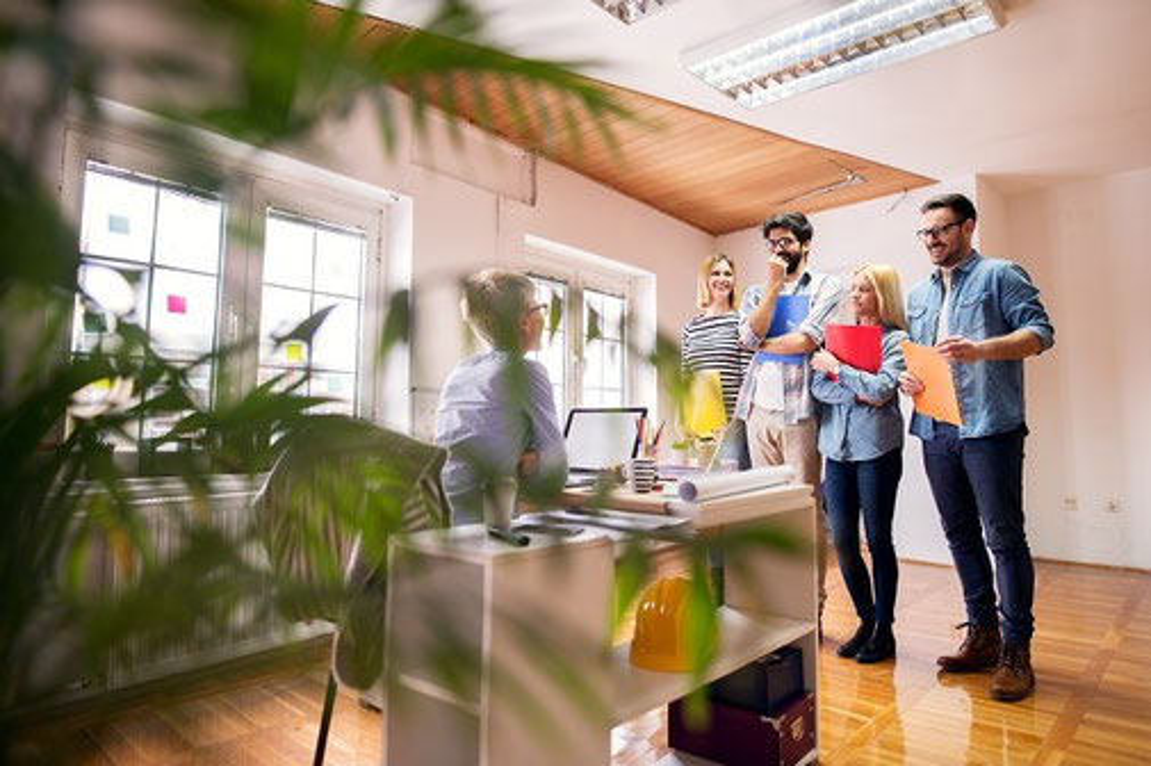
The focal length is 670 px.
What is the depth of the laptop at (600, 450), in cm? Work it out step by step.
Opposite edges: (563, 432), (644, 432)
Real size ≈ 19.7 cm
Size in pixels = 644 − 563 = 81 px
Depth = focal length × real size ÷ size in pixels = 670 × 19.7 ÷ 81 = 163.0 cm
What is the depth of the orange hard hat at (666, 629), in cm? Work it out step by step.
Opposite edges: (663, 575), (663, 672)
Real size ≈ 19.8 cm
Size in pixels = 672 − 575 = 97 px
Depth = focal length × real size ÷ size in pixels = 670 × 19.8 ÷ 97 = 136.8 cm
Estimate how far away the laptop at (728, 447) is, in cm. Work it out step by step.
Opposite edges: (732, 418), (732, 470)
Real size ≈ 14.3 cm
Size in pixels = 470 − 418 = 52 px
Depth = focal length × real size ÷ size in pixels = 670 × 14.3 ÷ 52 = 184.2 cm
